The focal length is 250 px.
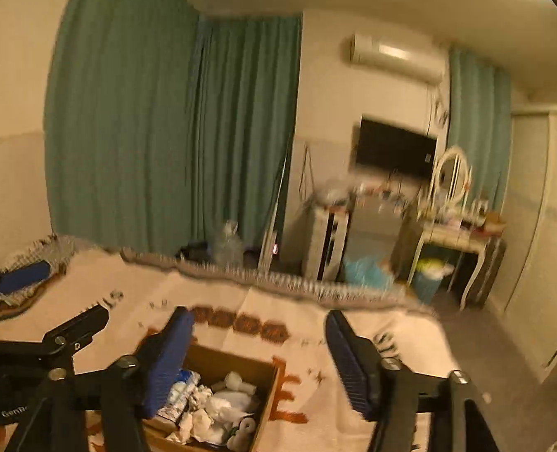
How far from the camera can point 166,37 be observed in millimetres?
1366

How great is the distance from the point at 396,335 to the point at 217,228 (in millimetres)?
2002

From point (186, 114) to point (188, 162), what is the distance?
0.454 meters

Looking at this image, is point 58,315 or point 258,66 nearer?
point 58,315

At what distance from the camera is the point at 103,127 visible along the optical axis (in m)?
1.063

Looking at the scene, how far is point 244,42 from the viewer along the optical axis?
189.6 centimetres

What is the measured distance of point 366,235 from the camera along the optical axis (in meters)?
1.848

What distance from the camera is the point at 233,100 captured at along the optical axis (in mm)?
2087

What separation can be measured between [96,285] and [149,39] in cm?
160.3

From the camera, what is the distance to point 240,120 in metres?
2.117

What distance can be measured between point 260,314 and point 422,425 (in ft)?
1.484

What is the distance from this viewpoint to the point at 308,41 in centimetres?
183.2

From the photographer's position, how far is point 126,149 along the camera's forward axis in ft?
4.274

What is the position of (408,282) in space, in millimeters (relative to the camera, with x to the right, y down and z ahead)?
(1072, 440, 1850)

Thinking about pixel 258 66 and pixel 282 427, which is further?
pixel 258 66

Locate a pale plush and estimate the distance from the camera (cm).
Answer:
[237,383], 35.4 cm

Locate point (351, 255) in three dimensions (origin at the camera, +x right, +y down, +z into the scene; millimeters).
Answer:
(562, 215, 1881)
